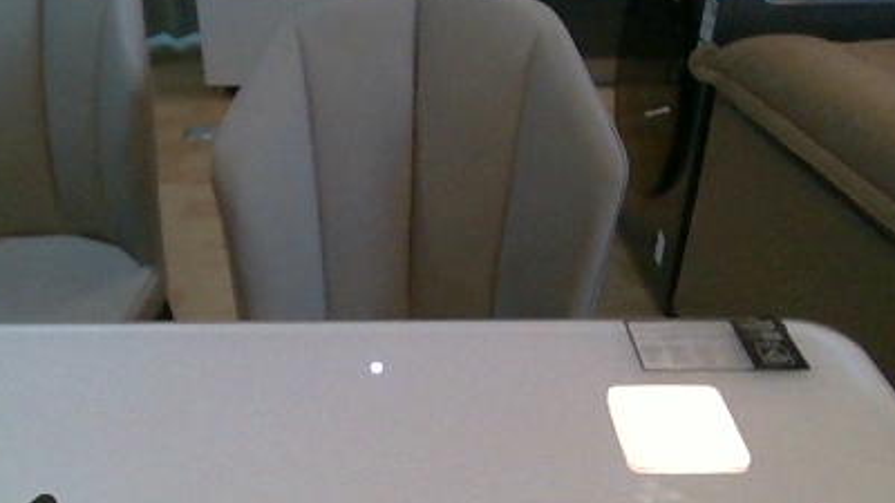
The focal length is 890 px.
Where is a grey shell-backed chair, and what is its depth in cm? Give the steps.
Pixel: (415, 159)
Opposite edges: (213, 150), (622, 146)
Size in pixels = √((622 - 213)² + (150 - 146)²) = 409 px
Real size ≈ 46.4 cm
Depth = focal length × real size / size in pixels = 890 × 46.4 / 409 = 101.0 cm
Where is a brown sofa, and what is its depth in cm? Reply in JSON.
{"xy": [851, 126], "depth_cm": 124.5}
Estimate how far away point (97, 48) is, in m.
1.252
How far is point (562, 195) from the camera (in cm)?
103.9
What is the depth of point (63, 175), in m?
1.394
